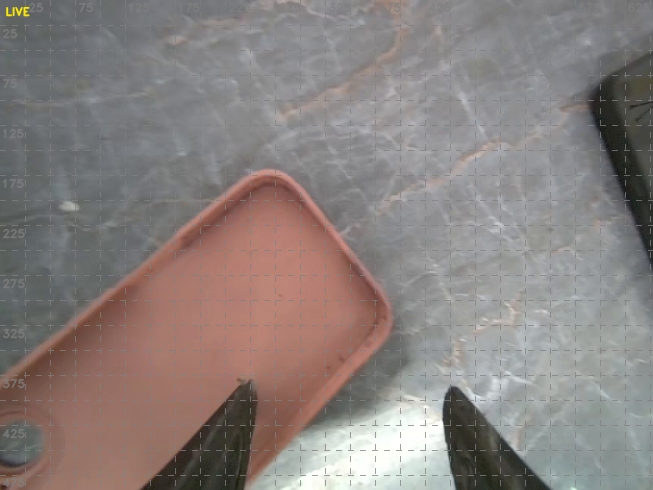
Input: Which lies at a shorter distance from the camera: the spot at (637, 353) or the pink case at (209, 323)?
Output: Looking at the spot at (637, 353) and the pink case at (209, 323), what sits nearer the lens is the pink case at (209, 323).
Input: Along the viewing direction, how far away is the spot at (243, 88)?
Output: The spot at (243, 88) lies at roughly 10.6 cm from the camera.
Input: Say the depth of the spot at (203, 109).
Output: The spot at (203, 109) has a depth from the camera of 10.4 cm.
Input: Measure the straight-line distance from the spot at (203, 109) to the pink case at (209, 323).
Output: Between the spot at (203, 109) and the pink case at (209, 323), the distance is 7.3 cm.
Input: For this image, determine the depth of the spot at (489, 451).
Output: In this image, the depth of the spot at (489, 451) is roughly 6.0 cm.
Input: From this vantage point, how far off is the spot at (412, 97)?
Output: The distance from the camera to the spot at (412, 97) is 11.4 cm.
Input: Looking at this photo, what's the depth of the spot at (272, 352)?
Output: From the viewpoint of this photo, the spot at (272, 352) is 10.3 cm away.
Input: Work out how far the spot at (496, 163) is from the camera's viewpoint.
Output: The z-distance from the camera to the spot at (496, 163) is 11.8 cm.
